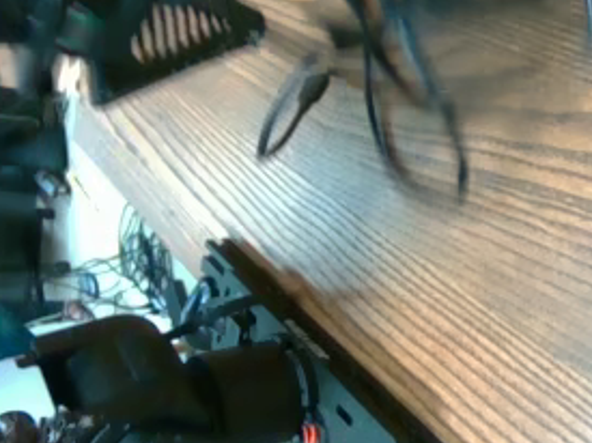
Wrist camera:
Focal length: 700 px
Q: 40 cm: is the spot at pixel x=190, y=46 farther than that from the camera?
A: no
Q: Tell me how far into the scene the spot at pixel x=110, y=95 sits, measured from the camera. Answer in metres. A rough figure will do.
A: 0.29 m
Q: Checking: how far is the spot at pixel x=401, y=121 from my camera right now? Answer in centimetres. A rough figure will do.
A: 39 cm
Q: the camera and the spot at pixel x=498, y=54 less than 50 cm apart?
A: yes
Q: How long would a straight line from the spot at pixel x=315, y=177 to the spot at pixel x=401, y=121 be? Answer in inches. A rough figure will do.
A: 4 in
